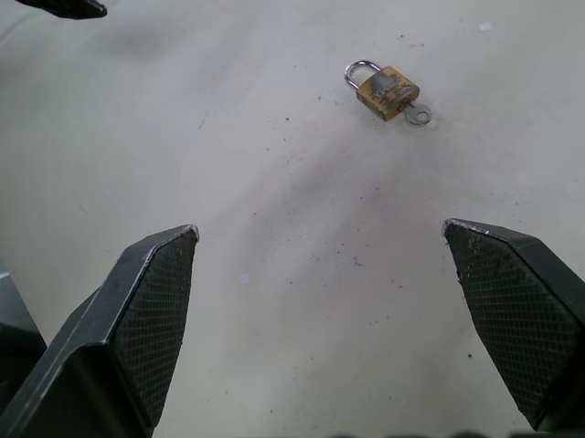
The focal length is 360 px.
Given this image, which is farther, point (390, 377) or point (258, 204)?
point (258, 204)

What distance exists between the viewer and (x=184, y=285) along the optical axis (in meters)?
0.089

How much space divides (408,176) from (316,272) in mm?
59

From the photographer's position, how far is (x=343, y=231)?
158mm

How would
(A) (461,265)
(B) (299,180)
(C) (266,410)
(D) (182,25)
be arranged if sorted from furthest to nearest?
(D) (182,25) → (B) (299,180) → (C) (266,410) → (A) (461,265)

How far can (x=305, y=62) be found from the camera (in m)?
0.206

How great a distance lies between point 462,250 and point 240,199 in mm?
112

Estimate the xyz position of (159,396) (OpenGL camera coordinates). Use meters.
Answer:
(-0.025, -0.035, -0.070)

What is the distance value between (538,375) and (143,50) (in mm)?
286

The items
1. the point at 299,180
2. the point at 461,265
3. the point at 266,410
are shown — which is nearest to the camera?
the point at 461,265

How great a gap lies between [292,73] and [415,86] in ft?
0.233

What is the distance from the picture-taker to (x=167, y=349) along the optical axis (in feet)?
0.246

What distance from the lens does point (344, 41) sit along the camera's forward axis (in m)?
0.204

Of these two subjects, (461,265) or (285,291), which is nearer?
(461,265)

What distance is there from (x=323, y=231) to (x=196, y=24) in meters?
0.187

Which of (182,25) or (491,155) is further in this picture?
(182,25)

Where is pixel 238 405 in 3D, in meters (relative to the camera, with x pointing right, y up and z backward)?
(-0.019, -0.071, -0.136)

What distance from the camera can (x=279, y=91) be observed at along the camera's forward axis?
20.3 centimetres

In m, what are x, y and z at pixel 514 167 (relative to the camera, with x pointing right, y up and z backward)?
(0.093, 0.021, -0.147)

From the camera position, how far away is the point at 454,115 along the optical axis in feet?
0.542

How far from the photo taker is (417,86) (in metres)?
0.178

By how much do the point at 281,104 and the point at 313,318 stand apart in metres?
0.118

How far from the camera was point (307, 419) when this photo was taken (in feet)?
0.421
